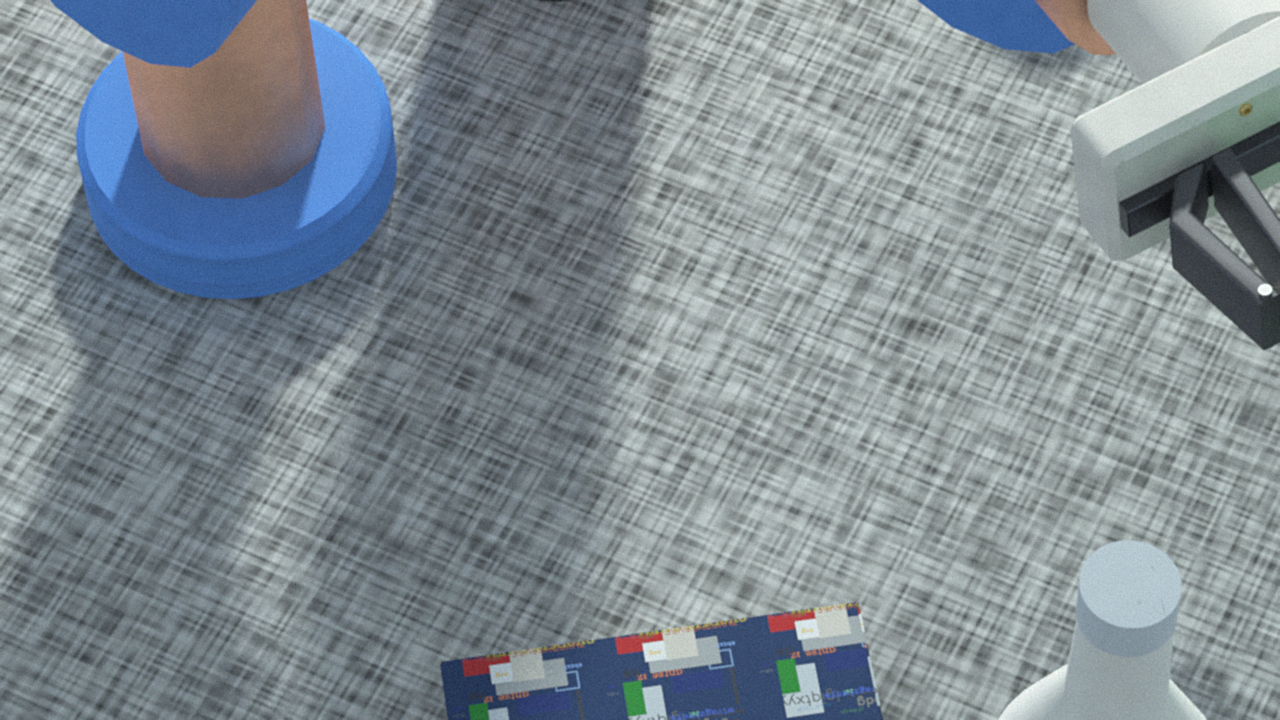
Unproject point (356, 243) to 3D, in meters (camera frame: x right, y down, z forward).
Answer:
(-0.113, -0.046, 1.651)

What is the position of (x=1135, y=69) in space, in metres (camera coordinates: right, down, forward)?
(0.171, -0.100, 1.425)

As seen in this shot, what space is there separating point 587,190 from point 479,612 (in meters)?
0.201

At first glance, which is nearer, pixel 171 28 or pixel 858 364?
pixel 171 28

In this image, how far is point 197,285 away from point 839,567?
0.282 metres

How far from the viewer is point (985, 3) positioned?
58.60 inches

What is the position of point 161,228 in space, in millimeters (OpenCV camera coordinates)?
(-188, -52, 1625)

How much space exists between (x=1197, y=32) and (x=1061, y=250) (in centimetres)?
26.4

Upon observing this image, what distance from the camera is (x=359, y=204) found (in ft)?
5.367

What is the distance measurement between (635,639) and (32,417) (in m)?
0.266

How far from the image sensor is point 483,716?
1509 millimetres

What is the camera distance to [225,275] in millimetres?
1630

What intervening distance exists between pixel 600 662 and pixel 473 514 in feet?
0.324

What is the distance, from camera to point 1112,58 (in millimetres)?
1703

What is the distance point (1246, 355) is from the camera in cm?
161.9

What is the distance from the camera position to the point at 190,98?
1580mm

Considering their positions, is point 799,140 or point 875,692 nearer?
point 875,692

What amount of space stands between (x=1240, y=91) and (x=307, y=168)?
425mm

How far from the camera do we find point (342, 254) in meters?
1.648

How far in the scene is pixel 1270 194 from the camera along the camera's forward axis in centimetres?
166.2

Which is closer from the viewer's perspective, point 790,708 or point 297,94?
point 790,708
